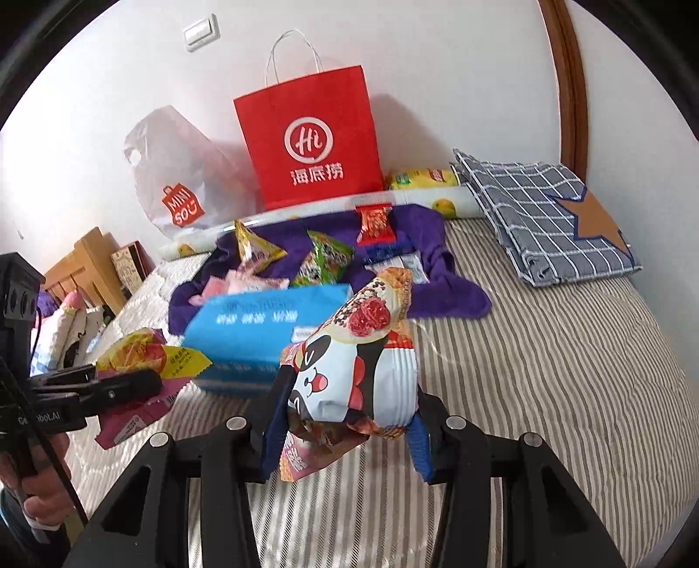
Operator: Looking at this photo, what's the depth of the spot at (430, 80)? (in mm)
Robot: About 380 mm
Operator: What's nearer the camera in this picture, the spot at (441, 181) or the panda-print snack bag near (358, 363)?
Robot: The panda-print snack bag near (358, 363)
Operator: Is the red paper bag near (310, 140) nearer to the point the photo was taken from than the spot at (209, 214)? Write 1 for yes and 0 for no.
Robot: 1
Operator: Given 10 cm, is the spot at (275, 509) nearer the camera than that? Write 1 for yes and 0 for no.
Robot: 0
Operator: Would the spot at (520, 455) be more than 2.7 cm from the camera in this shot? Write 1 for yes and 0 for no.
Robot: 1
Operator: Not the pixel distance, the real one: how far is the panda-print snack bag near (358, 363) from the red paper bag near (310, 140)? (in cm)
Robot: About 42.3 cm
